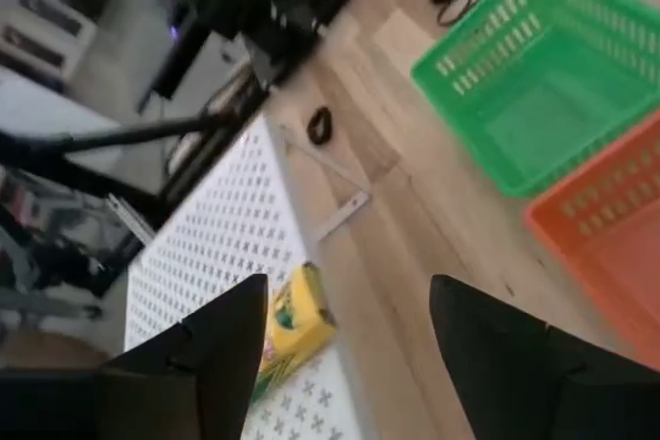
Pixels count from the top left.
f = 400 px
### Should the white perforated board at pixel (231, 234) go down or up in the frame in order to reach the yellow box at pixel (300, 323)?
down

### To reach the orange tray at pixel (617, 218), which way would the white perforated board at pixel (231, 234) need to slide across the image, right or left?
right

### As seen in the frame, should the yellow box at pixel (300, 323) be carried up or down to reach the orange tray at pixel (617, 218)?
up

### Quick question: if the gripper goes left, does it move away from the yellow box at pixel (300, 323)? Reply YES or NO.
NO

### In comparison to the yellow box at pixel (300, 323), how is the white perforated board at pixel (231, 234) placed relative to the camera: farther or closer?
farther

